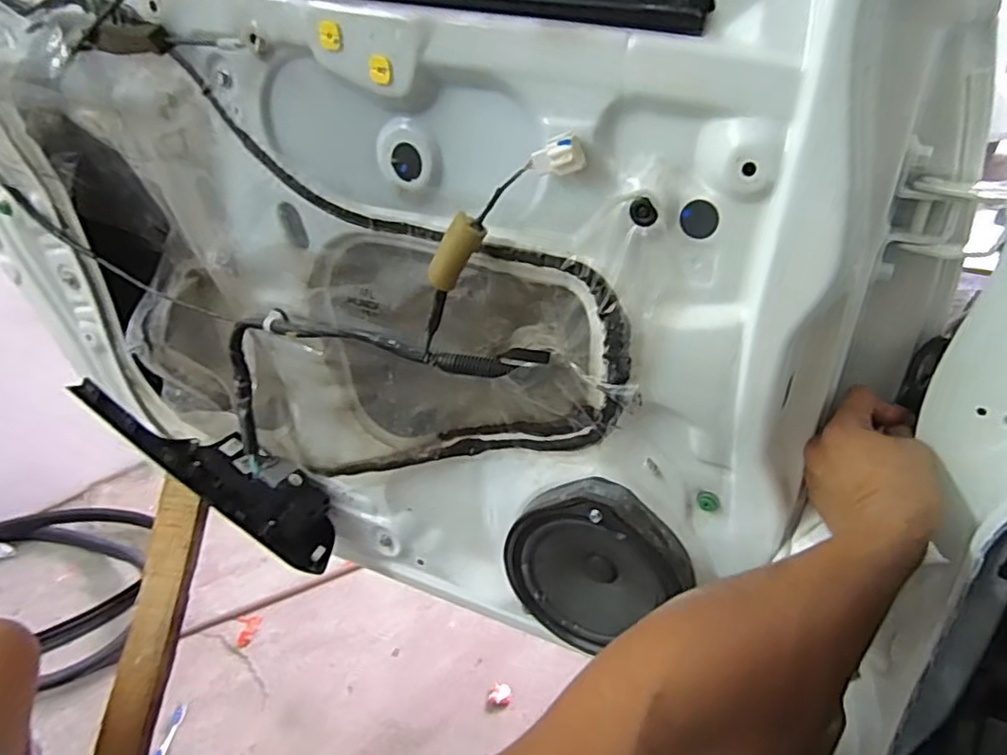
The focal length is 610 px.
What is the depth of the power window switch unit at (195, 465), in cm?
65.1
